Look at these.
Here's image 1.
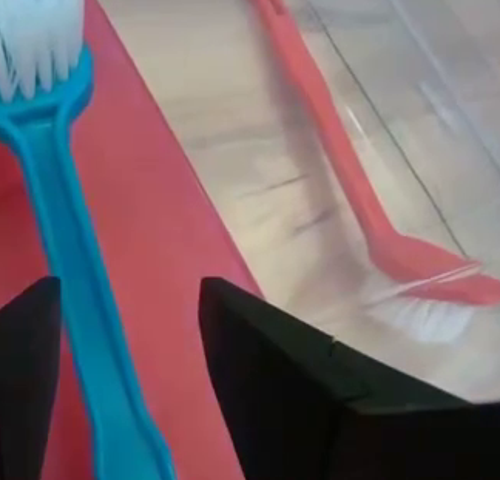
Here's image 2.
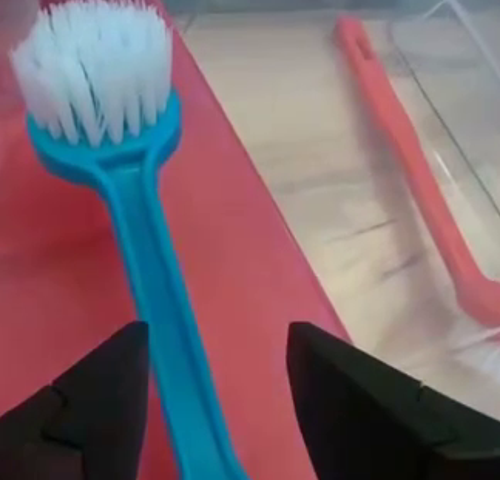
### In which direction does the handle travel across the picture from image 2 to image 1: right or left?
left

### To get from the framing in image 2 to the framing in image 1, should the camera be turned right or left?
right

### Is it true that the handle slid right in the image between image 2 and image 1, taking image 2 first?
no

